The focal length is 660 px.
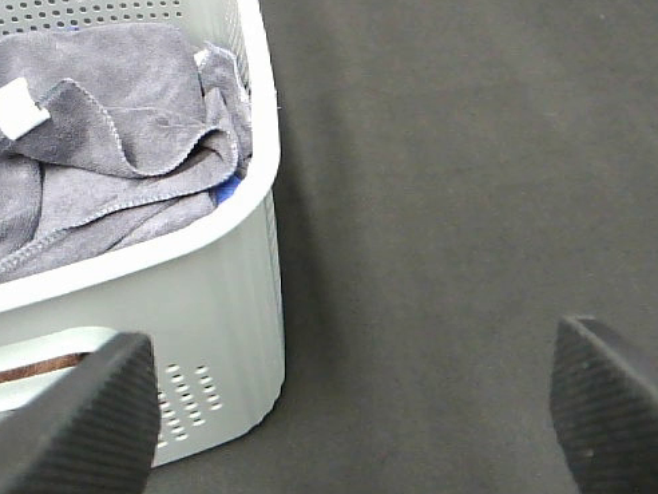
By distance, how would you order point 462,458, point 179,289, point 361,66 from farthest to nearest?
point 361,66, point 462,458, point 179,289

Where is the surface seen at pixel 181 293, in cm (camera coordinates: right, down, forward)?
(-5.2, 1.6, 23.8)

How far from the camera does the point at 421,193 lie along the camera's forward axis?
0.47 meters

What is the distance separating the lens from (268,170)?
0.23 metres

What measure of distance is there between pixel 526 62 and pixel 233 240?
423 millimetres

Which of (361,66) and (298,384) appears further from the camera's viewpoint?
(361,66)

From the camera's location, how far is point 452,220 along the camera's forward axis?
459 millimetres

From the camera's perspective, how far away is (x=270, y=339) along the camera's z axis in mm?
327

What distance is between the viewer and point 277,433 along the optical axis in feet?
1.23

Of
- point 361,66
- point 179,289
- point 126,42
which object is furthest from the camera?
point 361,66

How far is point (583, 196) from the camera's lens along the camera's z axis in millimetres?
469

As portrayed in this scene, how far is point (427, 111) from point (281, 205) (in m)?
0.15

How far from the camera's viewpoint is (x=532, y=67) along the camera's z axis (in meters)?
0.56

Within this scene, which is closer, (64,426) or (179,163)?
(64,426)

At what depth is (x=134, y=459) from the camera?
111 mm

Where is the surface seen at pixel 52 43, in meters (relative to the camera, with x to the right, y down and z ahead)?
(-0.197, -0.146, 0.473)

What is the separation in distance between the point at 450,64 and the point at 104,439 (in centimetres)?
51.9

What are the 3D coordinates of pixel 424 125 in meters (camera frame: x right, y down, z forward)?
(0.076, -0.097, 0.519)

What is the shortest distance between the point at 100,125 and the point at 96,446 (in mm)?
317

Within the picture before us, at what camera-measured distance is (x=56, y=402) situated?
0.308 feet

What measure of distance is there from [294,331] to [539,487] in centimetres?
16.0

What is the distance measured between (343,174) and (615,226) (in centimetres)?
19.5

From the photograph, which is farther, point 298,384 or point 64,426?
point 298,384
